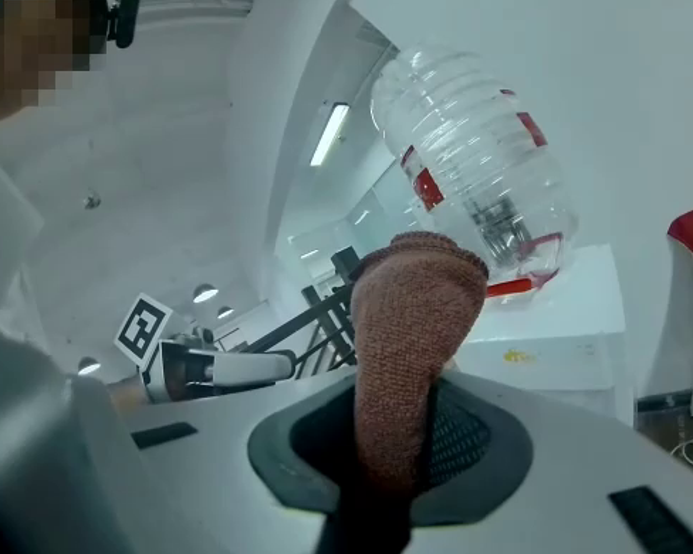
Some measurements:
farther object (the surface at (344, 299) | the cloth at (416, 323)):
surface at (344, 299)
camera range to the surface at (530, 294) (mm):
253
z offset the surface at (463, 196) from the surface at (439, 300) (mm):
177
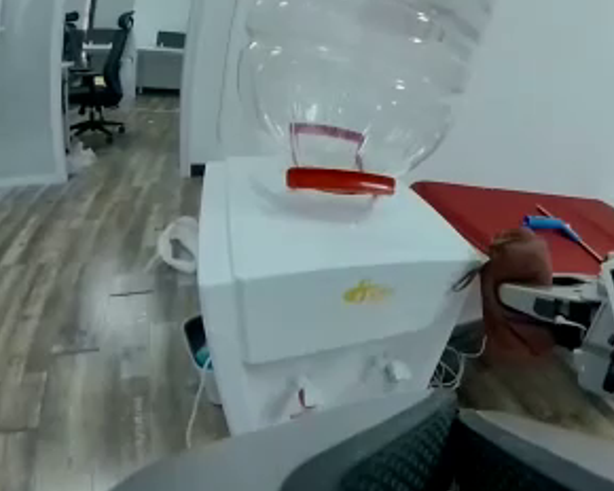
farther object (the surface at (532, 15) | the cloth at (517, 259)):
surface at (532, 15)
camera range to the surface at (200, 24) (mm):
1971
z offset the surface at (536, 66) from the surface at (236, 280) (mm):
411
